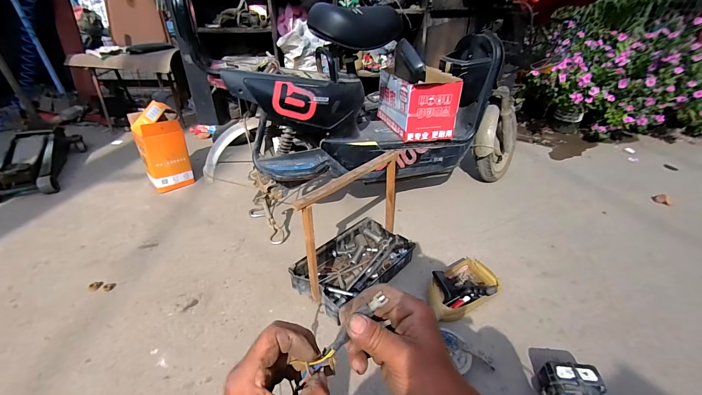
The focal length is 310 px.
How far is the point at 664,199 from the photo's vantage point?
1.250m

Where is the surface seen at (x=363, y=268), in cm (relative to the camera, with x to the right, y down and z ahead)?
(4.0, 23.3, 103.3)

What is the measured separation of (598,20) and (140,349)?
2.529 meters

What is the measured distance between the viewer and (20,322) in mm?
868

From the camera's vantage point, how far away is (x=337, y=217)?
1305 millimetres

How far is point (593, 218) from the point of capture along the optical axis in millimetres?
1228

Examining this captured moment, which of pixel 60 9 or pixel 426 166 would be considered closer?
pixel 426 166

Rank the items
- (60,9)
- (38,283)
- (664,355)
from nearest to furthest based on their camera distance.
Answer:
(664,355)
(38,283)
(60,9)

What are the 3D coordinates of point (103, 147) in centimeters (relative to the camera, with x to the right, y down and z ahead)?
(-143.6, -29.2, 181.7)

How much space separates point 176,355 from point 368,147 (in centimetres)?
81.4

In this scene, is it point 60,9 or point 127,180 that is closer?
point 127,180

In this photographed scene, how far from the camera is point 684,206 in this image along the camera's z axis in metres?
1.270

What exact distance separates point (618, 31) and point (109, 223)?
2630mm

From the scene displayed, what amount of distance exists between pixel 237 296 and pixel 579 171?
5.422ft

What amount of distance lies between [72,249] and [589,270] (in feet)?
5.882

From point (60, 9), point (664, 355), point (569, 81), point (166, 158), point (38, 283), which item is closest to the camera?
point (664, 355)

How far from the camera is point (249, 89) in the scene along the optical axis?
33.28 inches

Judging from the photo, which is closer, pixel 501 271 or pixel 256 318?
pixel 256 318

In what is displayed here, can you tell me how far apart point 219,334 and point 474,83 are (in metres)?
1.136

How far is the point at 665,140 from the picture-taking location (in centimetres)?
157.6

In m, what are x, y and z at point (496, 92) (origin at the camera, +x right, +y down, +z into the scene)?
(0.562, -0.404, 1.212)

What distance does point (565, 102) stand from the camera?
1.500 meters

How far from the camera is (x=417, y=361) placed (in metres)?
0.261
